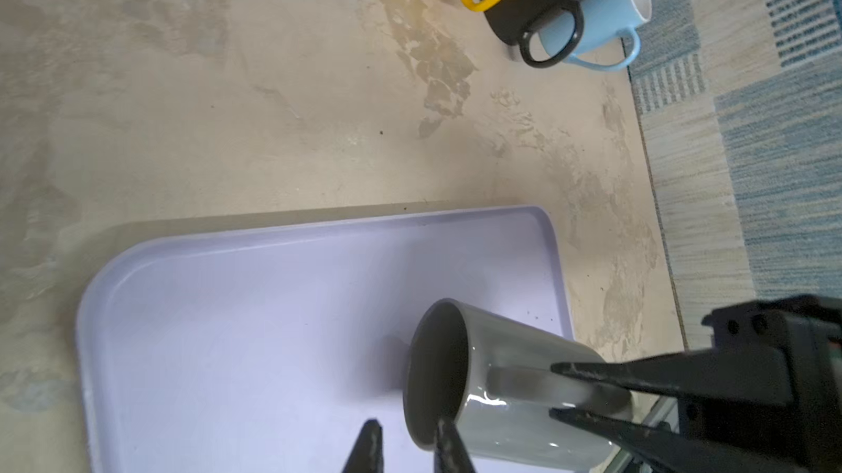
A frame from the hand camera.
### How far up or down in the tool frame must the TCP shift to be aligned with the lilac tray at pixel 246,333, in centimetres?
Shift 4.1 centimeters down.

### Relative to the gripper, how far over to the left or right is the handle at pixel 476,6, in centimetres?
5.5 centimeters right or so.

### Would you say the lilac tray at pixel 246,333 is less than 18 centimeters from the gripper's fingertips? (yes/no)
Yes

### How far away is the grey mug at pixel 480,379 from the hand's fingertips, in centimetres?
My estimate: 9.5 centimeters.

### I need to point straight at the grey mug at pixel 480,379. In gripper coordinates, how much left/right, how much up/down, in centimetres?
You'd move 3.3 centimeters right and 5.5 centimeters down.

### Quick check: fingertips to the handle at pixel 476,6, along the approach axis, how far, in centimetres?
Estimated 30.9 centimeters.

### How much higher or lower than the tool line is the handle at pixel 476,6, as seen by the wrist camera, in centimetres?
Jog 12.1 centimeters up.

